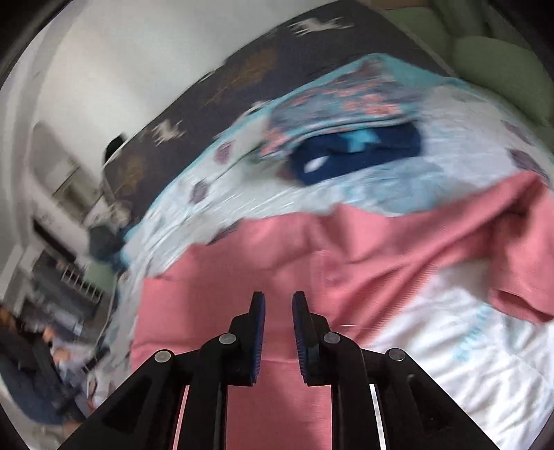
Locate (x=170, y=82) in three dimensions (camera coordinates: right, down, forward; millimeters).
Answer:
(-574, -849, 783)

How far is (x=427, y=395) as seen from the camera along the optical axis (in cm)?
4.2

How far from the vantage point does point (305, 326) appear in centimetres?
8.5

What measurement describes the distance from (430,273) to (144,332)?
357 millimetres

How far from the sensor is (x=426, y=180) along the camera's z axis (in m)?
0.18

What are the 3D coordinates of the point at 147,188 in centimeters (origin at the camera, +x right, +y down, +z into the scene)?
(-69.2, -28.2, 94.3)

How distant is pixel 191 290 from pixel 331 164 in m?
0.24

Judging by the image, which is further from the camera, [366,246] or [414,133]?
[414,133]

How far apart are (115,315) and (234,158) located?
825 mm

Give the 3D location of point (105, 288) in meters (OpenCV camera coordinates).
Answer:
(-0.977, 0.263, 0.884)

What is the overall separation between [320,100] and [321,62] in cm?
57.5

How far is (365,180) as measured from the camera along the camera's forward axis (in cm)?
22.9

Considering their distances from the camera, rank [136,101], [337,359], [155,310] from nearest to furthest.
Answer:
[337,359] < [155,310] < [136,101]

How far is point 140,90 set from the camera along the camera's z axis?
2.545ft

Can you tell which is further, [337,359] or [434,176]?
[434,176]

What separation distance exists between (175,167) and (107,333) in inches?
32.53

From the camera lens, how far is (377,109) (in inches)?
7.25

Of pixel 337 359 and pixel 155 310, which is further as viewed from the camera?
pixel 155 310

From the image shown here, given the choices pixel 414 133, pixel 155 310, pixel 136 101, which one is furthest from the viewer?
pixel 136 101

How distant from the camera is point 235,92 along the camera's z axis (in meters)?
0.70

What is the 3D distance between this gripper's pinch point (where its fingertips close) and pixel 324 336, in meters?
0.06

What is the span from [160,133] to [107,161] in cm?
47.8

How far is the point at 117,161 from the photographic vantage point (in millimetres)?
961

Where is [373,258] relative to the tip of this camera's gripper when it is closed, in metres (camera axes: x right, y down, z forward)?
(0.071, -0.024, 0.021)

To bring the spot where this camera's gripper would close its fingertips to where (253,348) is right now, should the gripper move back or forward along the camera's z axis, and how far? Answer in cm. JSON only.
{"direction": "back", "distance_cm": 5.6}

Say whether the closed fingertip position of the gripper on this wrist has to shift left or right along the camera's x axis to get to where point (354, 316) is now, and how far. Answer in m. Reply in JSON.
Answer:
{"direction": "right", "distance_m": 0.051}

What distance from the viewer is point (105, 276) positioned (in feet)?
2.93
